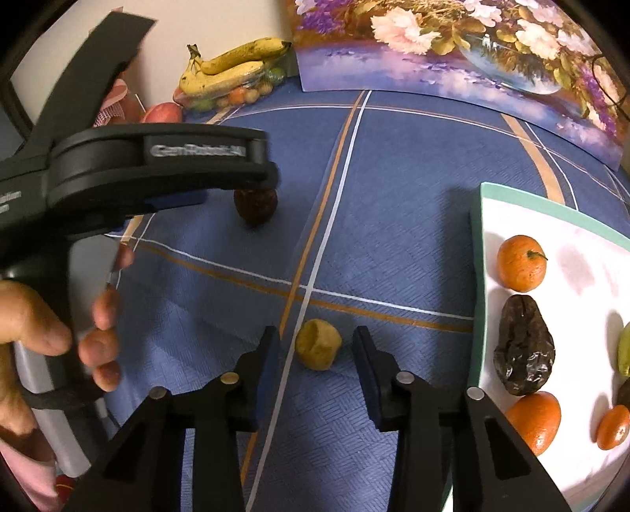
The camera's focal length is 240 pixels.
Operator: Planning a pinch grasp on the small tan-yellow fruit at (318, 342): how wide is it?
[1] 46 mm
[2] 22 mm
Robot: 2
